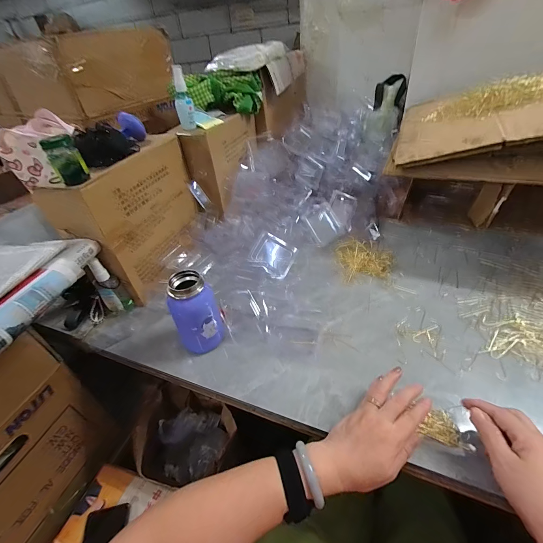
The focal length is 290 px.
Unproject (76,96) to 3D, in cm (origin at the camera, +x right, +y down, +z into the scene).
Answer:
(-45.3, -40.5, 66.8)

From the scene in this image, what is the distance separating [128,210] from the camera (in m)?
0.549

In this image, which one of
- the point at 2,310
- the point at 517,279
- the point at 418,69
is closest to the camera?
the point at 2,310

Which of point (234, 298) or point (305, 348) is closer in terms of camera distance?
point (305, 348)

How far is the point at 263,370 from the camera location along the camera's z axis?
1.551 ft

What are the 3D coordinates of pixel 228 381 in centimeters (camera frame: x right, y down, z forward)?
(-7.0, 17.8, 46.8)

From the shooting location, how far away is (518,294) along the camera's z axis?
550mm

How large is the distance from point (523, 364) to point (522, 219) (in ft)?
1.509

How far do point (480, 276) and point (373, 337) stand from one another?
0.294m

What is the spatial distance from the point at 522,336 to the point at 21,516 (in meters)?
0.931

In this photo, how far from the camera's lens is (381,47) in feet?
3.037

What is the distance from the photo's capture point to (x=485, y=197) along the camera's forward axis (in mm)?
696

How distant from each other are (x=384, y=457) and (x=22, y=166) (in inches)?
33.91

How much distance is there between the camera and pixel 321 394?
431 mm

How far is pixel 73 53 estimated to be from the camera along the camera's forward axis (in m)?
0.643

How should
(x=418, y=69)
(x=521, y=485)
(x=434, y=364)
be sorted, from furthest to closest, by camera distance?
(x=418, y=69) > (x=434, y=364) > (x=521, y=485)

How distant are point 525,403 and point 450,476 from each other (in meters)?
0.156

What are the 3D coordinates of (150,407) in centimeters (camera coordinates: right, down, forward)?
(-29.9, 33.6, 70.9)

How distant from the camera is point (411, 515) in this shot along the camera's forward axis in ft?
1.517

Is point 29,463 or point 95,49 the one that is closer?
point 29,463

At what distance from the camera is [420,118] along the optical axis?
700 millimetres

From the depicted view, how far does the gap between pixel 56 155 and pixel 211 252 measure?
0.335m

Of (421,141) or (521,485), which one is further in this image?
(421,141)
